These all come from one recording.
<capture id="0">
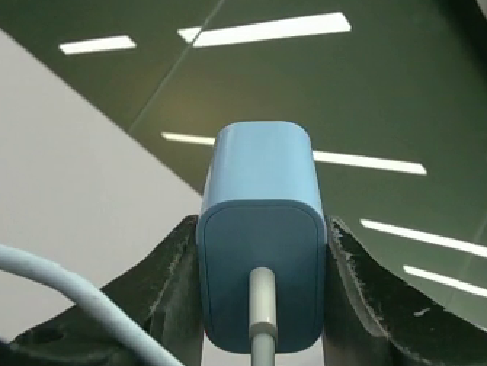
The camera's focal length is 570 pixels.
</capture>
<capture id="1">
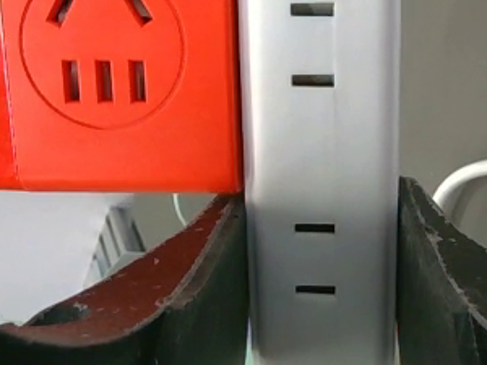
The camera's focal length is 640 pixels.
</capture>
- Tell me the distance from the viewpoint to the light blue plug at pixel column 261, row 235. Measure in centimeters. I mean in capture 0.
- 12.2 centimetres or so.
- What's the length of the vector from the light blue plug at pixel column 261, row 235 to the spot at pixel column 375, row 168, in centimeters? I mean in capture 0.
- Around 111.3 centimetres.
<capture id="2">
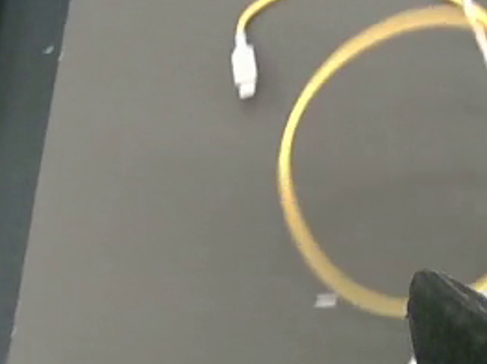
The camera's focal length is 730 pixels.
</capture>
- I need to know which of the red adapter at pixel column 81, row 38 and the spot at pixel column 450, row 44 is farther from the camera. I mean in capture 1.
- The spot at pixel column 450, row 44 sits farther back.
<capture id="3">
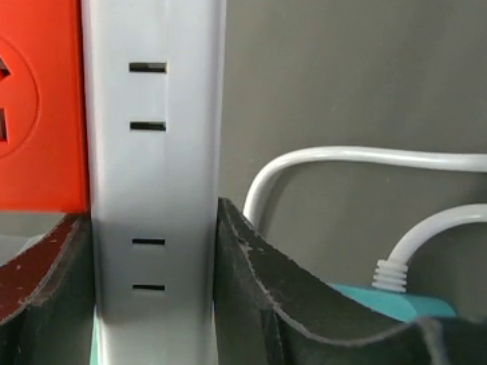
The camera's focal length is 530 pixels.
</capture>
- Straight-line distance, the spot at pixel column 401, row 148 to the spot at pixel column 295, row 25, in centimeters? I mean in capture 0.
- About 38.8 centimetres.
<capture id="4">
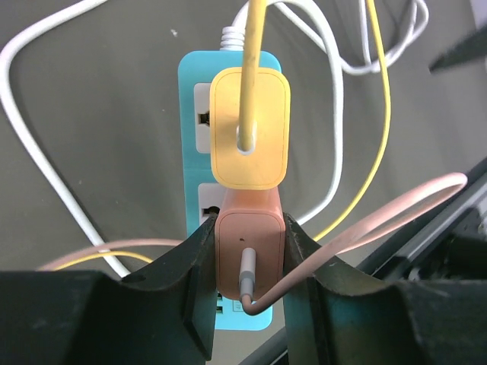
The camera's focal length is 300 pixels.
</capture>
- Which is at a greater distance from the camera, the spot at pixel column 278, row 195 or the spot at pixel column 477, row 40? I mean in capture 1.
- the spot at pixel column 477, row 40
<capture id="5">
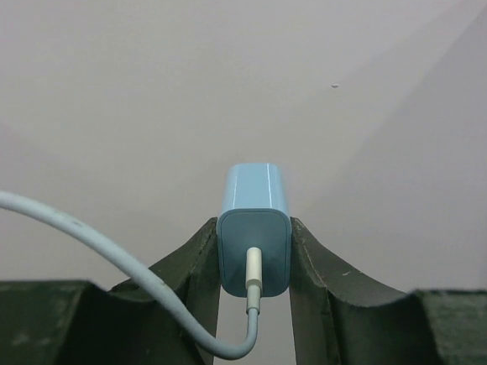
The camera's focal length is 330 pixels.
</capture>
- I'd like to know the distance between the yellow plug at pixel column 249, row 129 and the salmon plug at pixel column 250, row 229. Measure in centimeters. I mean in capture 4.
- Somewhere around 3.9 centimetres.
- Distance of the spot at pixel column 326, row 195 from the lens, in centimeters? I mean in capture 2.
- That's 29.0 centimetres.
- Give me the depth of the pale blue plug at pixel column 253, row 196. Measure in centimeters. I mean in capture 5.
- Roughly 13.0 centimetres.
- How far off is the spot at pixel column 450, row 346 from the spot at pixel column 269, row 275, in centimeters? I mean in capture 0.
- I'd say 5.9 centimetres.
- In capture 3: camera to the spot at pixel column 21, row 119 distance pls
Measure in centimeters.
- Estimated at 11.2 centimetres.
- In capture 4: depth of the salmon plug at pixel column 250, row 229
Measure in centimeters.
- Approximately 11.5 centimetres.
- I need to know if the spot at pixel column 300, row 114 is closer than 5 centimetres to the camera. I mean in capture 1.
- No
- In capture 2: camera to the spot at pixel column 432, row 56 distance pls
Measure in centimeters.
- It's about 30.5 centimetres away.
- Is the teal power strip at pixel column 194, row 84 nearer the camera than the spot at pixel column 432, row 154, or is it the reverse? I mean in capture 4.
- That's the teal power strip at pixel column 194, row 84.
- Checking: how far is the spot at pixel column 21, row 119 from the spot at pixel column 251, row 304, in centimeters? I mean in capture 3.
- ~6.5 centimetres
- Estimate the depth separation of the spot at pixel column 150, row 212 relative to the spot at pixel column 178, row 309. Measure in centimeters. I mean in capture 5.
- Around 47.5 centimetres, I think.
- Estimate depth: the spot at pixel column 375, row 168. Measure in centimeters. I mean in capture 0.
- About 119.9 centimetres from the camera.
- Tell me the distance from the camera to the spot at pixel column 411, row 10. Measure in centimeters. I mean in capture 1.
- Maybe 35.9 centimetres.
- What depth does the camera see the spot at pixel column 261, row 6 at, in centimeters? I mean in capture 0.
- The camera is 99.1 centimetres from the spot at pixel column 261, row 6.
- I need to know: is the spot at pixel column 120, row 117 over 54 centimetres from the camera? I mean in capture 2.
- No
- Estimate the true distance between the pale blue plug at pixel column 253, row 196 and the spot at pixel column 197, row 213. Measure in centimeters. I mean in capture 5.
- Around 43.5 centimetres, point to point.
